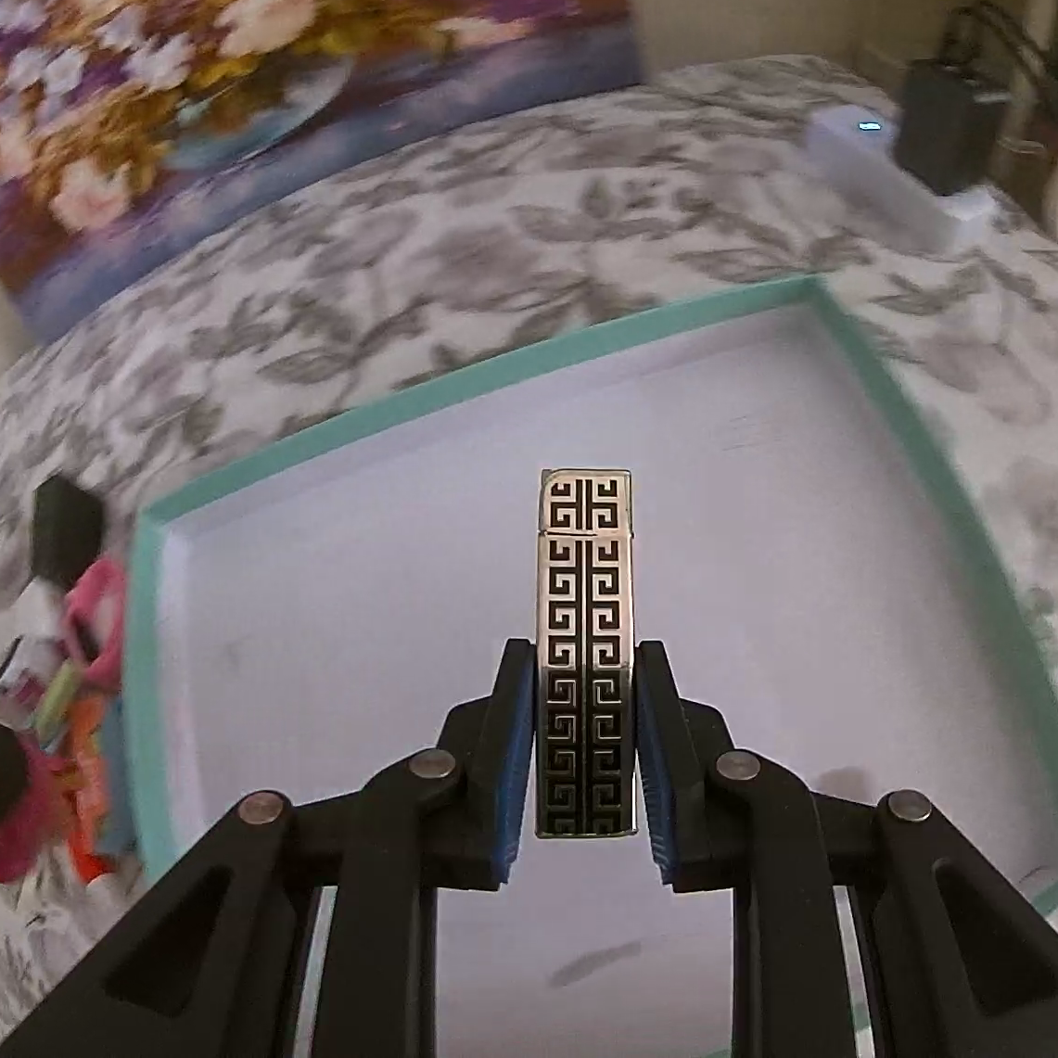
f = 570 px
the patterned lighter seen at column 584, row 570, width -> 0.8 inches.
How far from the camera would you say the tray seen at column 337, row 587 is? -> 7.7 inches.
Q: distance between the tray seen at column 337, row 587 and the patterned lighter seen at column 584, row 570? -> 4.7 inches.
